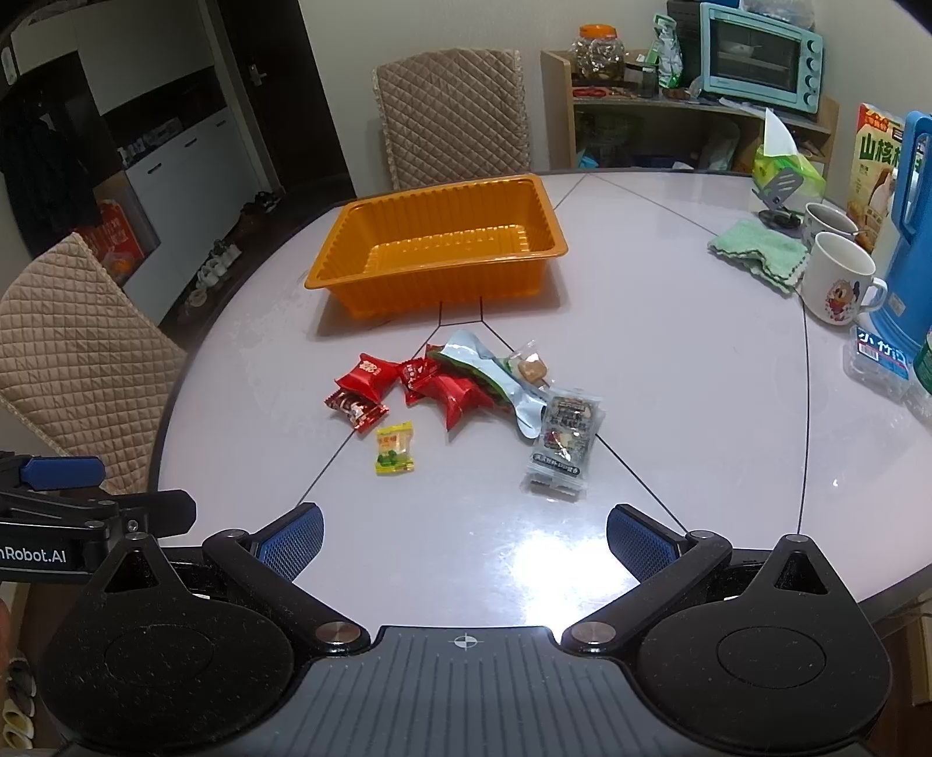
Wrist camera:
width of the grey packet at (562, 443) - 0.04 m
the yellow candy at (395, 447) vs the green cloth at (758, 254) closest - the yellow candy
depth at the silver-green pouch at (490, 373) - 0.35 m
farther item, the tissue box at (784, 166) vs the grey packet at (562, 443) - the tissue box
